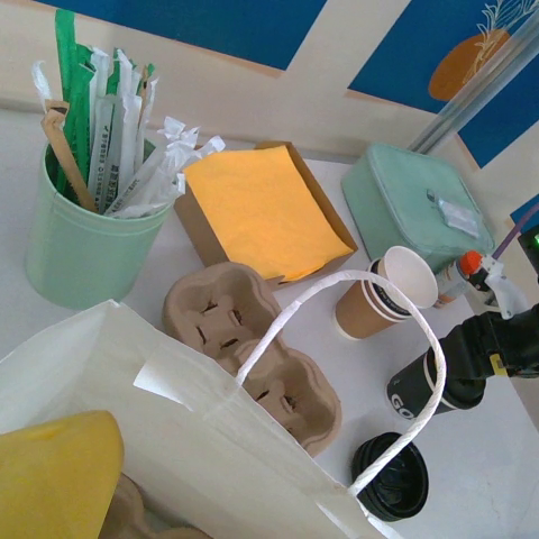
Sweeping the green tumbler farther from the bag handle: fingers go on which side of the green tumbler, left or right, in the camera view?
1) left
2) right
Answer: 2
If a background remover erased everything farther away than the nearer of the bag handle and the brown pulp cup carrier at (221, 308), would the bag handle be erased?
1) yes
2) no
Answer: 2
Which half of the photo could you skip when looking for the green tumbler, left or right?
1) right
2) left
Answer: 1
If the bag handle were slid sideways to the farther side edge of the photo, which edge would it reach, right or left?
1) right
2) left
Answer: 2
Compared with the green tumbler, does the bag handle need the focus ring turned more toward minimum focus?
1) yes
2) no
Answer: 1
